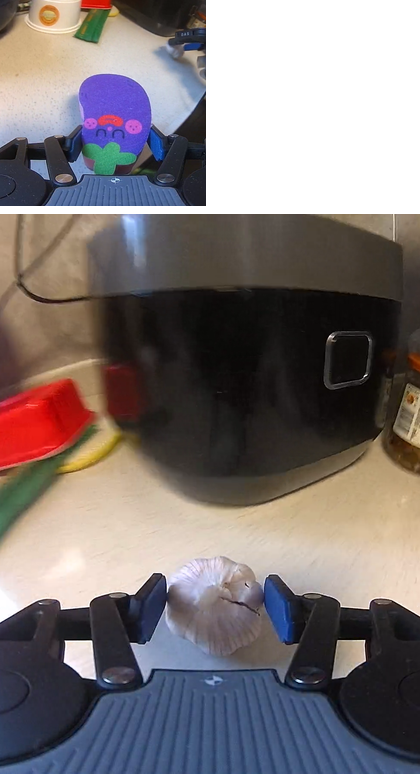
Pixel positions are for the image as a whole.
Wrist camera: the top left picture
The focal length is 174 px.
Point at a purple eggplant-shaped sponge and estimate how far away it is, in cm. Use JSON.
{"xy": [114, 105], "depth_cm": 13.2}
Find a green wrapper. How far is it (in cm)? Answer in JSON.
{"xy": [93, 27], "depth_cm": 41.0}
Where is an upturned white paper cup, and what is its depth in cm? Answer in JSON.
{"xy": [54, 8], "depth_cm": 33.6}
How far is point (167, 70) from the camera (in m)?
0.409
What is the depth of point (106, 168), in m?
0.109
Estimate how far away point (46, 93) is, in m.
0.250
